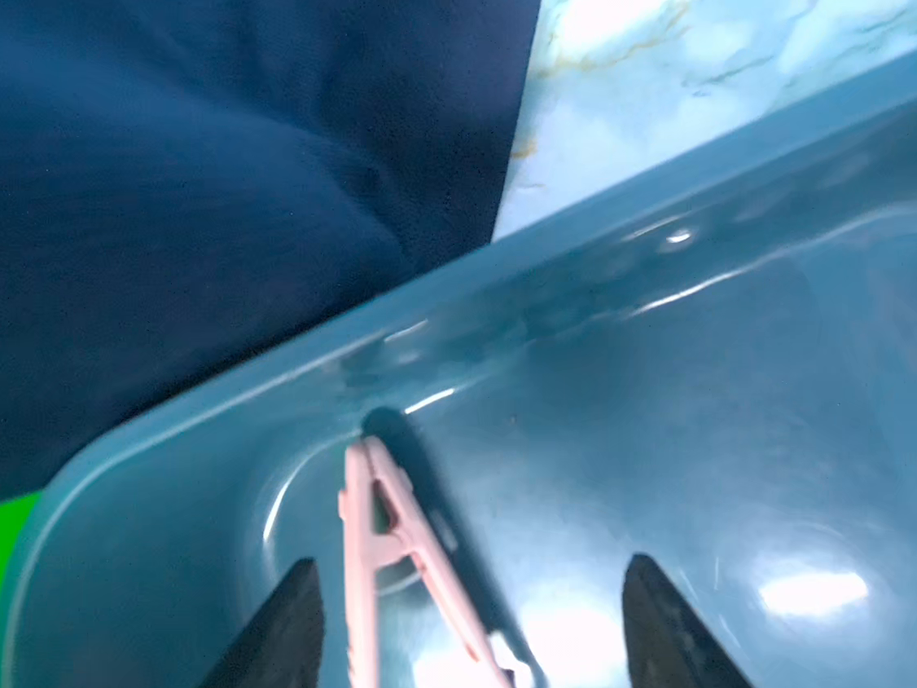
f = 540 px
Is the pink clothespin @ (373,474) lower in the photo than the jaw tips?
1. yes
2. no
2
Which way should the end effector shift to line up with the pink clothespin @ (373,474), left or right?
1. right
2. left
2
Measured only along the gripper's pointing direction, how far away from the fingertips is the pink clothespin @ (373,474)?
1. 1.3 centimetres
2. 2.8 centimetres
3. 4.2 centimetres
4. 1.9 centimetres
3
